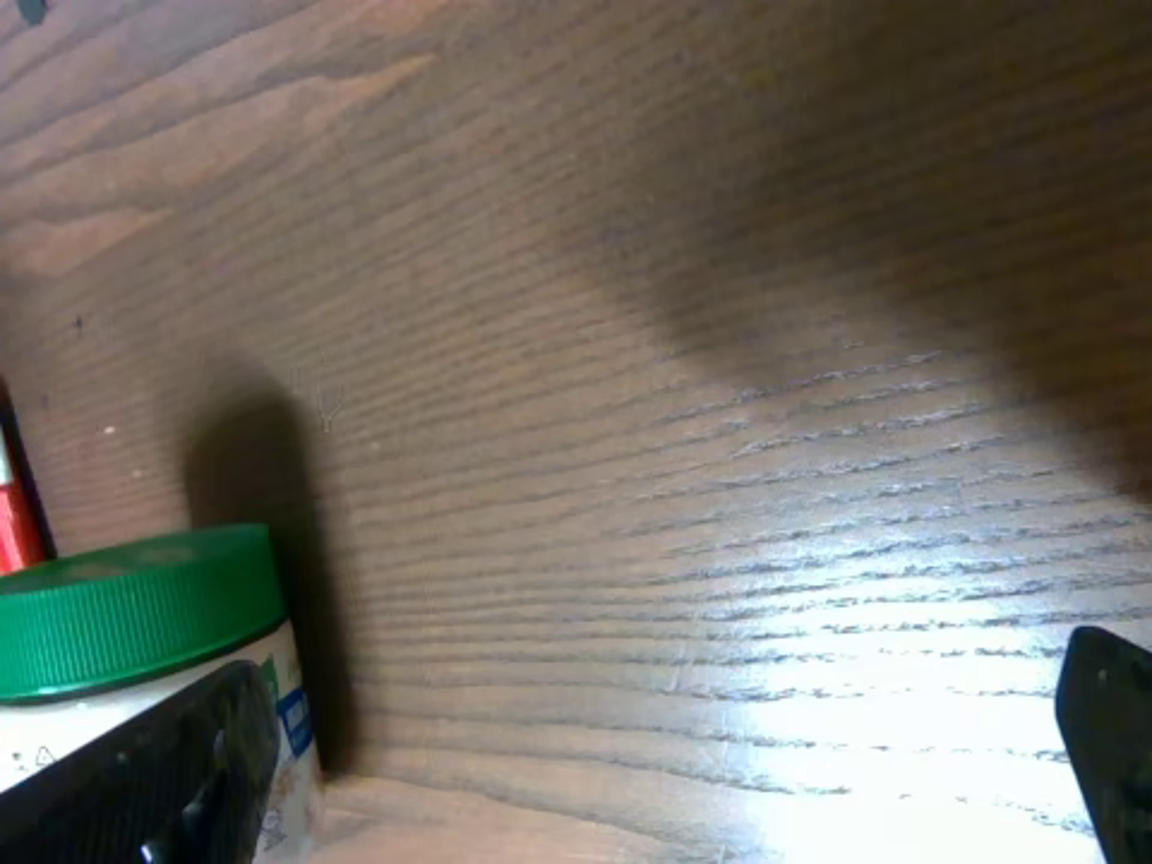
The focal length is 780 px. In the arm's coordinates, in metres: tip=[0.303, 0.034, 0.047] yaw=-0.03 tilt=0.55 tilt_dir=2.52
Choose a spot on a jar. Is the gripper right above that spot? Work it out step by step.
Jar: pixel (116, 622)
Where the gripper would land: (791, 575)
Offset right in the picture ~ -0.136 m
Offset up in the picture ~ -0.017 m
Picture right, in the arm's axes = (cos(yaw), sin(yaw)) = (cos(-0.03), sin(-0.03)) = (1.000, -0.030)
Picture up, in the arm's axes = (-sin(yaw), cos(yaw)) = (0.030, 1.000)
Move = offset right * picture right + offset up * picture up = -0.136 * (1.000, -0.030) + (-0.017) * (0.030, 1.000) = (-0.137, -0.013) m
Goal = tip + move = (0.303, 0.034) + (-0.137, -0.013) = (0.166, 0.021) m
Distance to move = sqrt((-0.137)**2 + (-0.013)**2) = 0.138 m
Lined up (within 0.02 m)? 0.138 >= 0.02, so no
